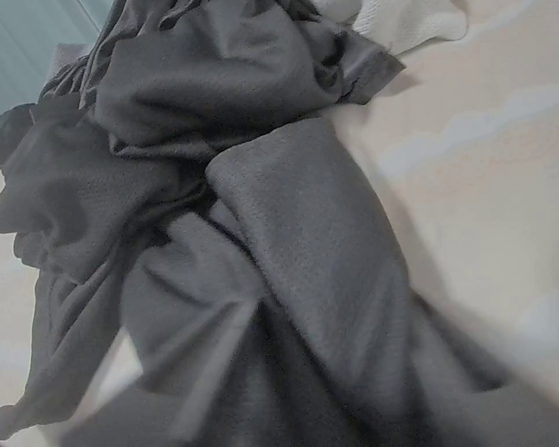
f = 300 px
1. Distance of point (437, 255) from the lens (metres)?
0.082 metres.
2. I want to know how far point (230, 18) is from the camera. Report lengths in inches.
4.4 inches.
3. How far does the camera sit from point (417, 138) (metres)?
0.108 metres.
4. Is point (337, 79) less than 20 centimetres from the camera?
Yes.
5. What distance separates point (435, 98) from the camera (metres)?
0.114 metres.
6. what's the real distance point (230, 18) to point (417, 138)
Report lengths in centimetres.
9.9 centimetres.
